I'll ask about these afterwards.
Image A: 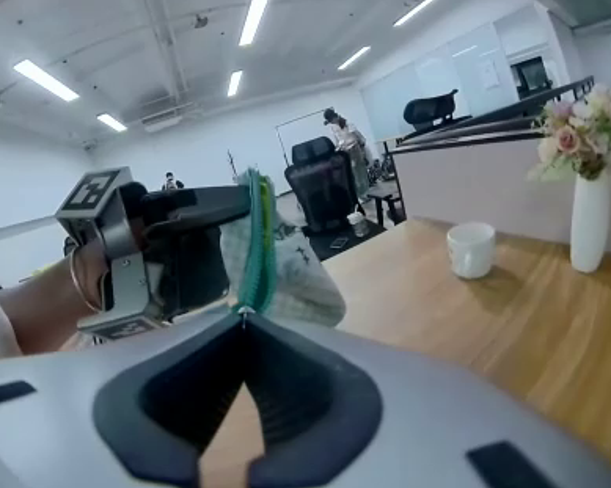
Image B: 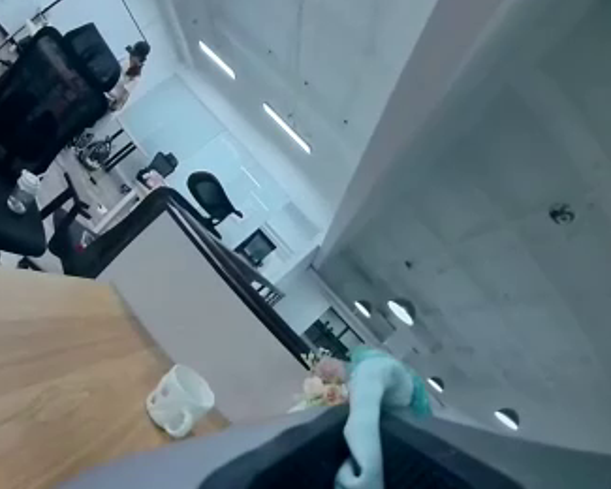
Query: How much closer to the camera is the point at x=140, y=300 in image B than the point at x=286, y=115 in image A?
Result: 426.3 centimeters.
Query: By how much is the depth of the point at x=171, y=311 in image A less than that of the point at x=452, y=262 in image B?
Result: 403.0 centimeters.
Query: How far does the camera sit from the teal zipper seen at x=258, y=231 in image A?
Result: 17.9 centimeters.
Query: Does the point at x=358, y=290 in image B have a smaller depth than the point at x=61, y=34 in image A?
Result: No.
